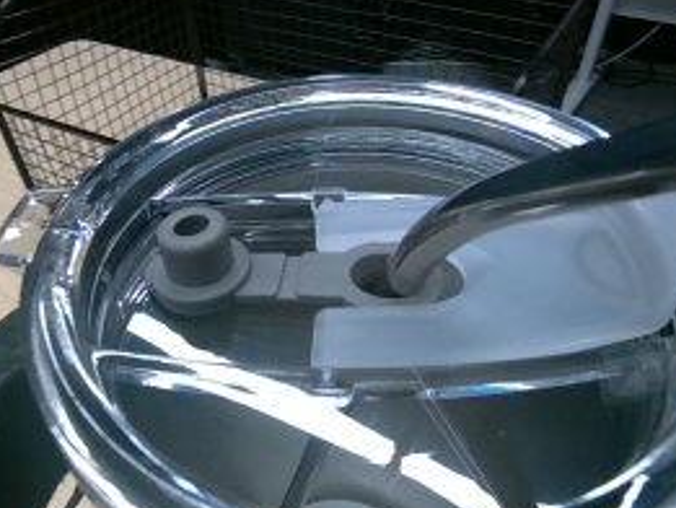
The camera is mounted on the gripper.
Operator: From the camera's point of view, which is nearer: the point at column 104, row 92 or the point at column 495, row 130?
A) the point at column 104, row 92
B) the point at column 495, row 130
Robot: B)
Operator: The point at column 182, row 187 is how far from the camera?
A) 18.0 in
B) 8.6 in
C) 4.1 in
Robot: C)
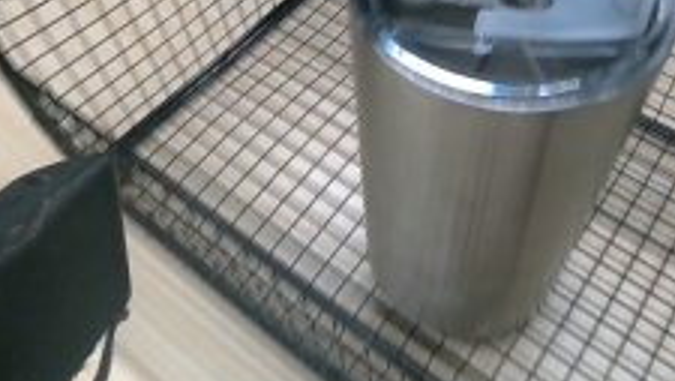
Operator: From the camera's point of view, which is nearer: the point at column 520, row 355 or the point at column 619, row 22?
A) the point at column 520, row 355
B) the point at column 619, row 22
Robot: B)
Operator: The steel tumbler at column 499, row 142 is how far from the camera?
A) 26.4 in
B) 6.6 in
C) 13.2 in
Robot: B)
